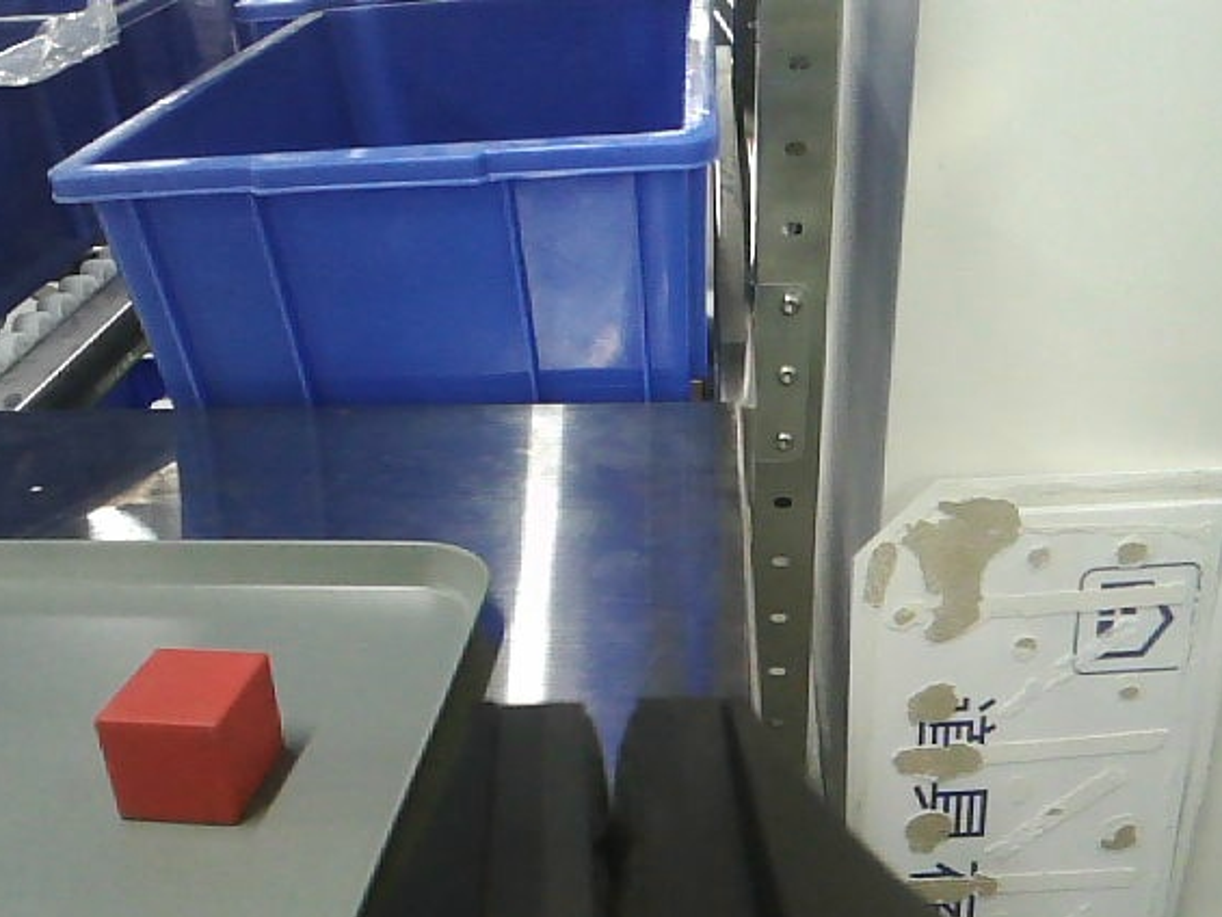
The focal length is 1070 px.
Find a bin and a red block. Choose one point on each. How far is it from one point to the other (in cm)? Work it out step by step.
Bin: at (440, 200), depth ≈ 57.0 cm
Red block: at (189, 734), depth ≈ 30.7 cm
Offset across the image ≈ 22.6 cm
Depth offset = 57.0 − 30.7 = 26.3 cm
Distance = √(offset across the image² + depth offset²) = √(22.6² + 26.3²) = 34.7 cm
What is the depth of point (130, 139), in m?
0.616
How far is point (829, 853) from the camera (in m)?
0.083
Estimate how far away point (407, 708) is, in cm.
36.3
